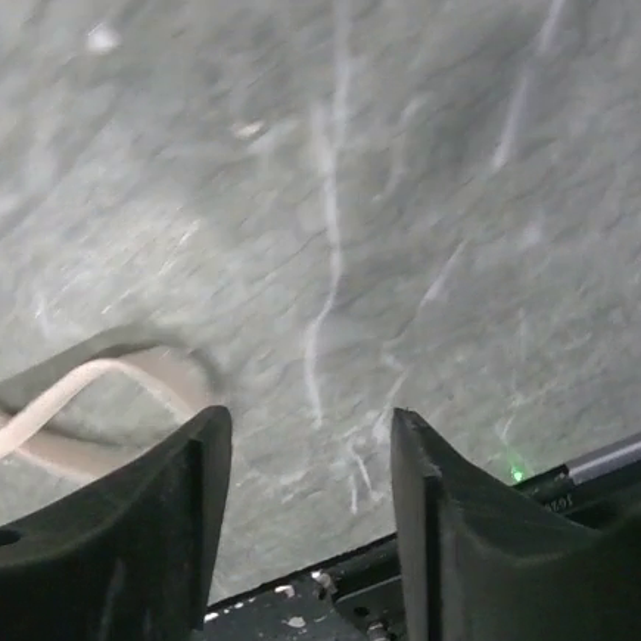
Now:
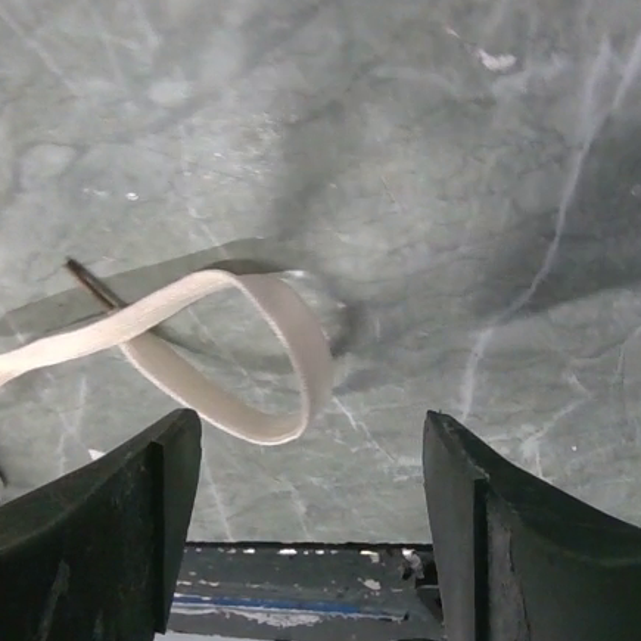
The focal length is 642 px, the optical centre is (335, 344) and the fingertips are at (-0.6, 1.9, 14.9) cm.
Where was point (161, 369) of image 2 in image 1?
[61, 458]
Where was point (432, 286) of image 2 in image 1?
[257, 312]
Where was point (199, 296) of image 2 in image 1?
[86, 383]
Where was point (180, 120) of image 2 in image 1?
[15, 225]
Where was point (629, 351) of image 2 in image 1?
[422, 323]
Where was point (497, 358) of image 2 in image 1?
[327, 359]
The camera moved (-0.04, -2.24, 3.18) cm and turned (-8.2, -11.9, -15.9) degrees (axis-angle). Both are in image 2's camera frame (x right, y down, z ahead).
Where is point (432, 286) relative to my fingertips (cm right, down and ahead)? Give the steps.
In image 1: (257, 312)
Lens distortion: small
Corrected for the turn = (257, 312) rotated by (8.2, 11.9, 15.9) degrees = (414, 218)
Shift in y = 218 − 286 = -68 px
Pixels from centre = 218 − 344 = -126 px
Depth = (focal length × move down − pixels from centre × move ahead) / shift = (642 × (-2.24) − (-126) × 3.18) / (-68) = (-1438.08 − (-400.68)) / (-68) = -1037.4 / (-68) = 15.3 cm
Right of the camera = (x − centre x) × depth / focal length = (432 − 335) × 15.3 / 642 = 2.3 cm
Down from the camera = (y − centre y) × depth / focal length = (286 − 344) × 15.3 / 642 = -1.4 cm
Offset = (right, down, depth) − fingertips = (2.3, -1.4, 15.3) − (-0.6, 1.9, 14.9) = (2.9, -3.3, 0.4) cm
Between the fingers? no
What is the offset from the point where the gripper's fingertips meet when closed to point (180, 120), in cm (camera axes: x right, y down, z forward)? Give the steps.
In image 1: (15, 225)
Lens distortion: small
Corrected for the turn = (15, 225) rotated by (8.2, 11.9, 15.9) degrees = (211, 76)
Shift in y = 76 − 120 = -44 px
Pixels from centre = 76 − 344 = -268 px
Depth = (focal length × move down − pixels from centre × move ahead) / shift = (642 × (-2.24) − (-268) × 3.18) / (-44) = (-1438.08 − (-852.24)) / (-44) = -585.84 / (-44) = 13.3 cm
Right of the camera = (x − centre x) × depth / focal length = (180 − 335) × 13.3 / 642 = -3.2 cm
Down from the camera = (y − centre y) × depth / focal length = (120 − 344) × 13.3 / 642 = -4.6 cm
Offset = (right, down, depth) − fingertips = (-3.2, -4.6, 13.3) − (-0.6, 1.9, 14.9) = (-2.6, -6.5, -1.6) cm
Between the fingers? no
